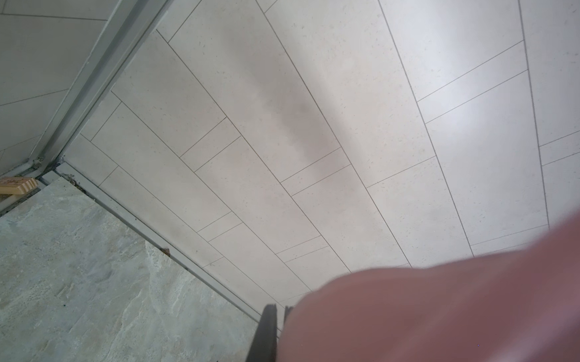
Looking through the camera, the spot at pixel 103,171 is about 44.2 centimetres away.
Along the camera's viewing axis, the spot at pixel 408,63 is 31.5 centimetres out.
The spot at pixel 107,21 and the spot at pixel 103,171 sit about 28.8 centimetres from each other.
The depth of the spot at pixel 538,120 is 34.2 centimetres.
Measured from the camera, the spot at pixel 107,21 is 27.4 centimetres away.
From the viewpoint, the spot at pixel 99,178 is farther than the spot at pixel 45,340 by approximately 15.4 centimetres.
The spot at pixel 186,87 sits 34.6 centimetres from the camera.
